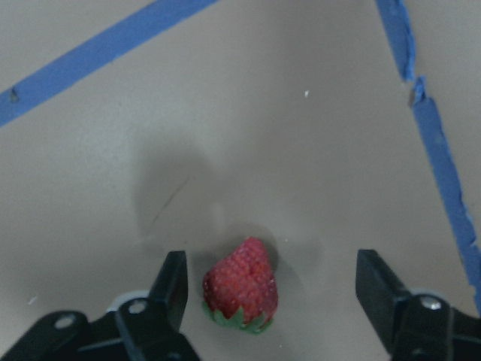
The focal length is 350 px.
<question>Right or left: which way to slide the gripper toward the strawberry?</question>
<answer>Left</answer>
